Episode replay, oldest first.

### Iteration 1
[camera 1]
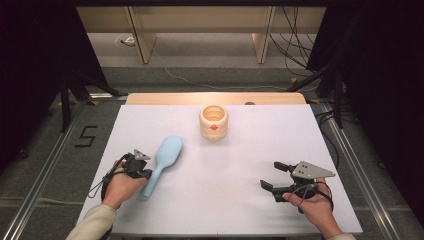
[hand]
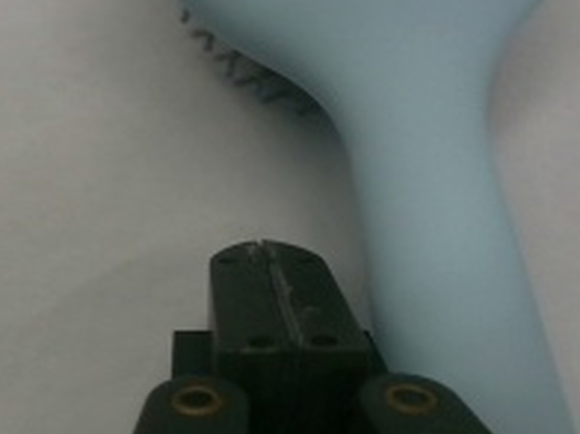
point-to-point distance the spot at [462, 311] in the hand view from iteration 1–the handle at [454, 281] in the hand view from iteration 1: 0.5 centimetres.

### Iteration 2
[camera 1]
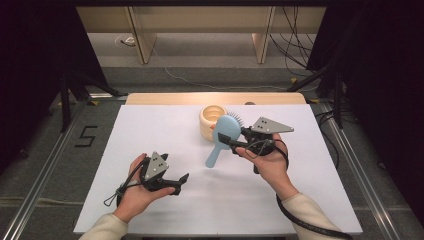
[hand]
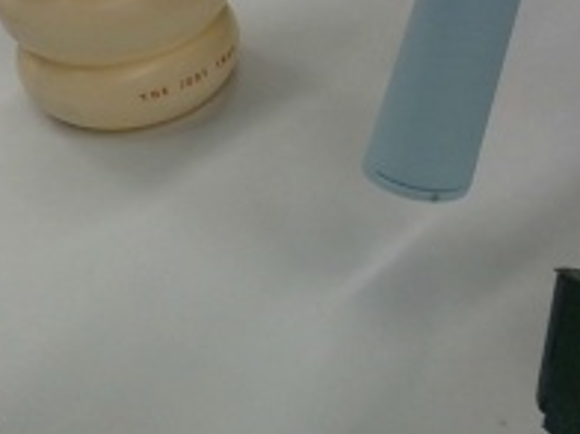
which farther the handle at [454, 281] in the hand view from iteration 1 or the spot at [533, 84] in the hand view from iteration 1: The spot at [533, 84] in the hand view from iteration 1.

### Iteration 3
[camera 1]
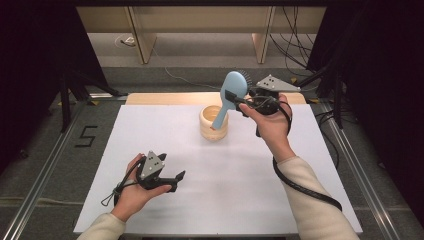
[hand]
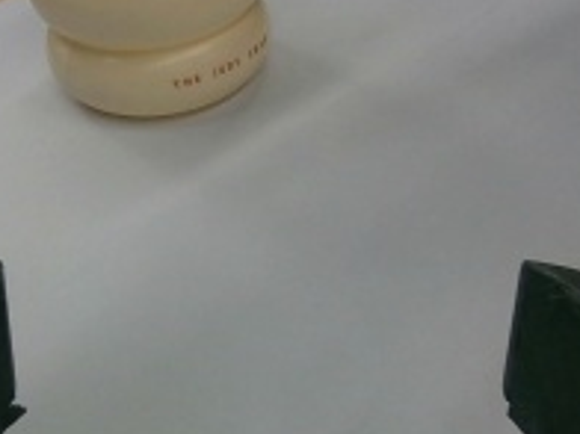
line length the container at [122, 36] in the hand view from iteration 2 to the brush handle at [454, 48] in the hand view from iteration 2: 13.0 centimetres.
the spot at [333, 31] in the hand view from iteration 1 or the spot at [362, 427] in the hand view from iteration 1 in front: The spot at [362, 427] in the hand view from iteration 1.
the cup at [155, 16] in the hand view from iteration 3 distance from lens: 24.4 centimetres.
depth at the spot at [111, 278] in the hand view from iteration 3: 21.9 centimetres.
